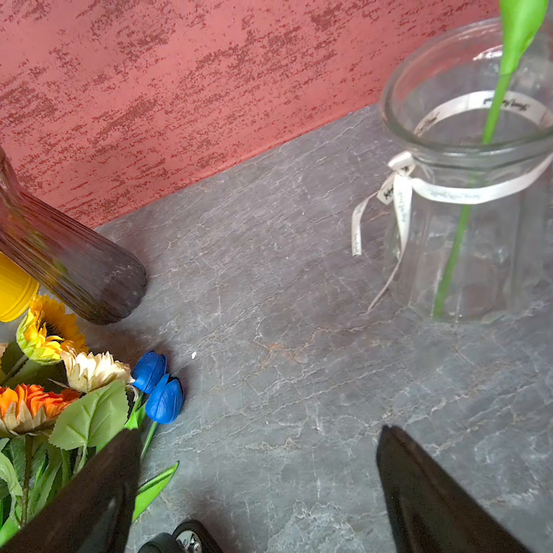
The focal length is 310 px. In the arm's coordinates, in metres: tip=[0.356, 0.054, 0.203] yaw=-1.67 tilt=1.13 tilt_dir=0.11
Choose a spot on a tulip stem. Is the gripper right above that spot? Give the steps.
Tulip stem: at (154, 425)
Spot straight below the gripper: (355, 484)
Gap right in the picture ≈ -0.186 m
Gap up in the picture ≈ 0.049 m
Picture right, in the arm's axes = (cos(yaw), sin(yaw)) = (cos(-1.67), sin(-1.67)) = (-0.099, -0.995)
Picture up, in the arm's axes = (-sin(yaw), cos(yaw)) = (0.995, -0.099)
Move = gap right · picture right + gap up · picture up = -0.186 · (-0.099, -0.995) + 0.049 · (0.995, -0.099) = (0.067, 0.180) m
Target = tip + move = (0.356, 0.054) + (0.067, 0.180) = (0.423, 0.234) m
Distance to move = √(0.067² + 0.180²) = 0.192 m
Lined up (within 0.02 m)? 0.192 ≥ 0.02, so no
